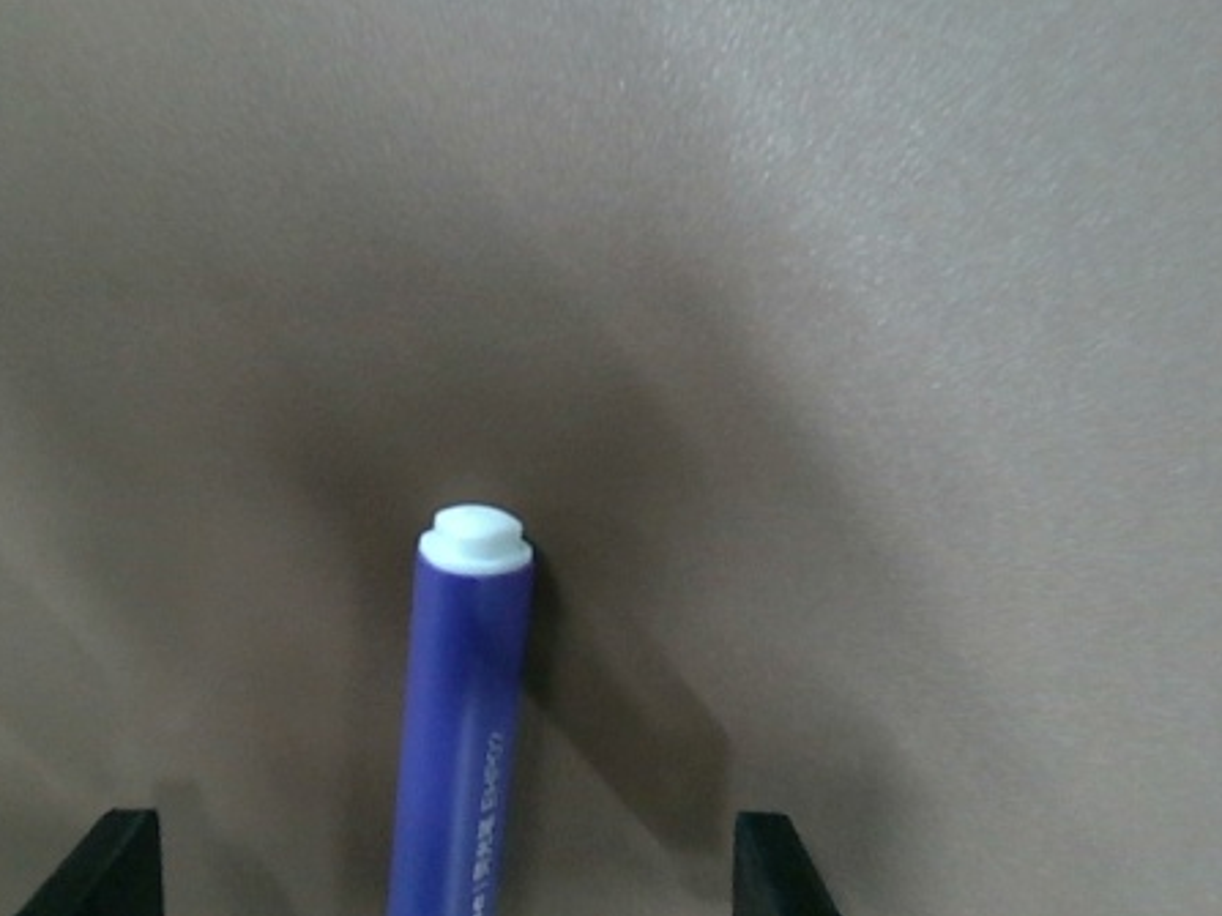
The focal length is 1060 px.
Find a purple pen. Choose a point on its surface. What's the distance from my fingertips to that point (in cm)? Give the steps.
Where the fingertips would meet: pixel (447, 844), depth ≈ 16.4 cm
Purple pen: pixel (471, 570), depth ≈ 13.9 cm
Ahead = object depth - fingertip depth = 13.9 - 16.4 = -2.5 cm
Right of the fingertips ≈ 0.5 cm
Down from the fingertips ≈ -4.6 cm
Total distance = √(ahead² + right² + down²) = √((-2.5)² + 0.5² + (-4.6)²) = 5.3 cm
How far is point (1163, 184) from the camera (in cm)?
12.8
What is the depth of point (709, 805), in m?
0.152
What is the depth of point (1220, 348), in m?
0.131
